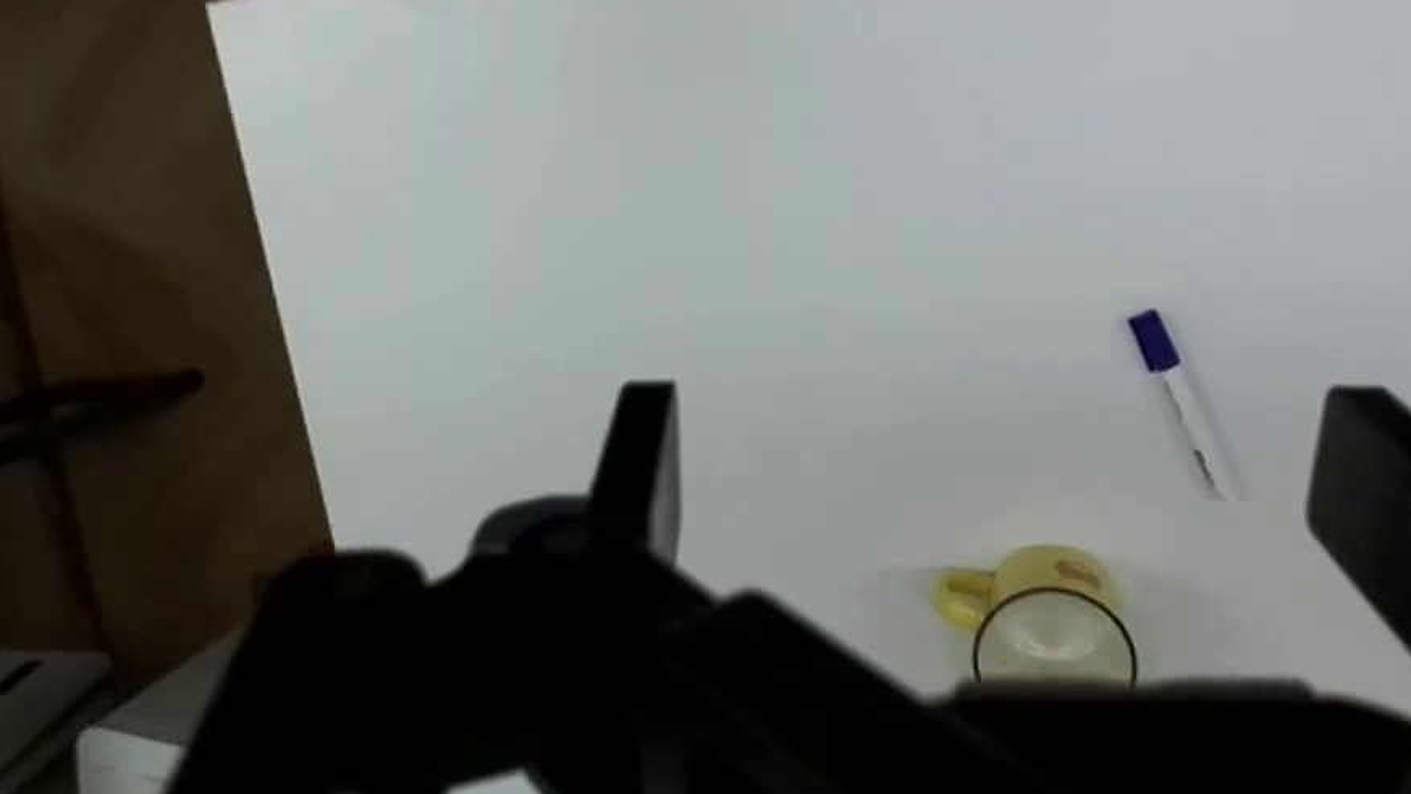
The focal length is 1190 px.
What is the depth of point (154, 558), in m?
1.975
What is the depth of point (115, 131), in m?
1.844
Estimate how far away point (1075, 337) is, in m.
0.759
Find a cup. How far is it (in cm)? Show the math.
Pixel: (1059, 573)
Edges: (937, 611), (1120, 615)
Apparent span = √((1120 − 937)² + (615 − 611)²) = 183 px
Physical span ≈ 11.2 cm
Distance from the camera = focal length × physical span ÷ apparent span = 1190 × 11.2 ÷ 183 = 72.8 cm
